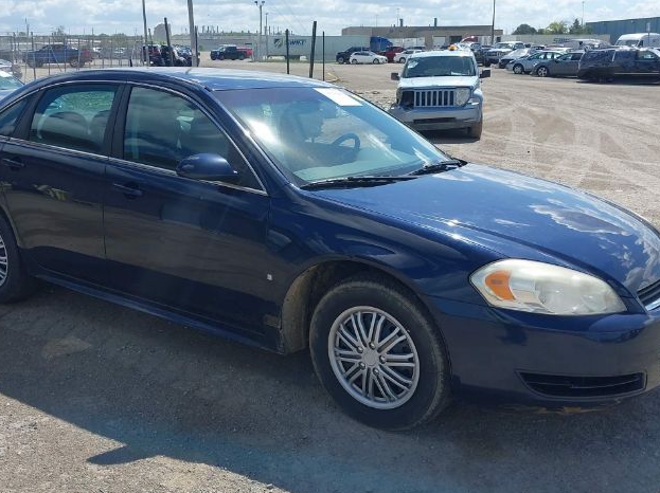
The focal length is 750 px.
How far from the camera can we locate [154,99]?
4.50 m

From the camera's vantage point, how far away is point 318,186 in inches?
155

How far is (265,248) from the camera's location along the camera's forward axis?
152 inches

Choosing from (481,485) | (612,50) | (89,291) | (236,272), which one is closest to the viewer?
(481,485)

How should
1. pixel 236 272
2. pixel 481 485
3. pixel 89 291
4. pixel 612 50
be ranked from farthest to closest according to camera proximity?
1. pixel 612 50
2. pixel 89 291
3. pixel 236 272
4. pixel 481 485

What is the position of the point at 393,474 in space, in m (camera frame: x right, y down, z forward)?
(0.28, 1.02, 3.38)

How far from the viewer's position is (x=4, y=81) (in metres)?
14.4

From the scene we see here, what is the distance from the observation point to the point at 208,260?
4090 millimetres

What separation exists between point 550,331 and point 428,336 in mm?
540

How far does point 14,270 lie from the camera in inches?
205

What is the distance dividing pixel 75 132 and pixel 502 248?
9.62 ft

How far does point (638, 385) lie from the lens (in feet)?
11.2

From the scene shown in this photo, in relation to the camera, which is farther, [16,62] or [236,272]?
[16,62]

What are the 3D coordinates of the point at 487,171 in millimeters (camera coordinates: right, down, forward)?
(1004, -476, 4757)

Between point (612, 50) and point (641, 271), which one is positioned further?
point (612, 50)

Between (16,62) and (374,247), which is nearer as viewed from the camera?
(374,247)

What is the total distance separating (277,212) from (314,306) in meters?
0.55

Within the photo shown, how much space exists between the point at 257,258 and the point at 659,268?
2013 millimetres

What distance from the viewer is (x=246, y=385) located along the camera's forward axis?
4221 millimetres

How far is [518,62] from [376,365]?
43.7 meters

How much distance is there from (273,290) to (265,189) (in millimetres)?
528

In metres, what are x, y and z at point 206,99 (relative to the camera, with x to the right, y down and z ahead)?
(-0.71, -0.85, 4.26)

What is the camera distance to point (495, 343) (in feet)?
10.8
